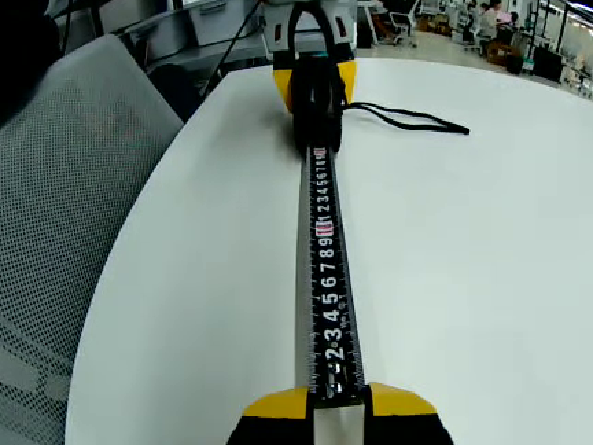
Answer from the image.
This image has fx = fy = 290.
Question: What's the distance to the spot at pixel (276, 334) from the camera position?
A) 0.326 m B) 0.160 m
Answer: B)

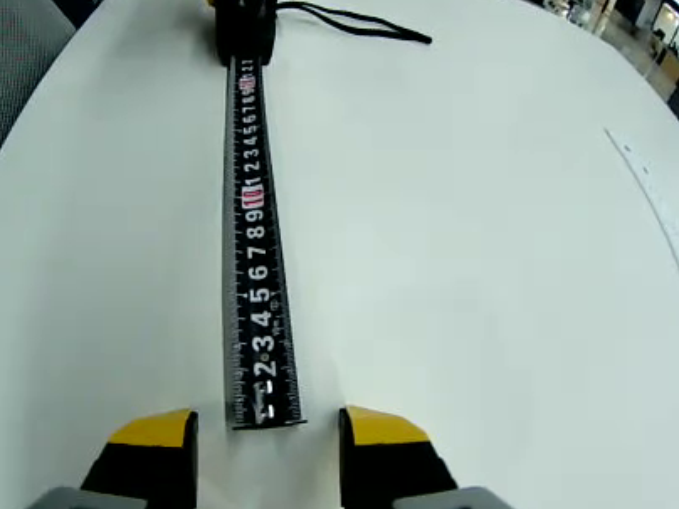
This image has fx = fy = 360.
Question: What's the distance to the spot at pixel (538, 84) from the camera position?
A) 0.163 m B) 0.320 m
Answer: B)

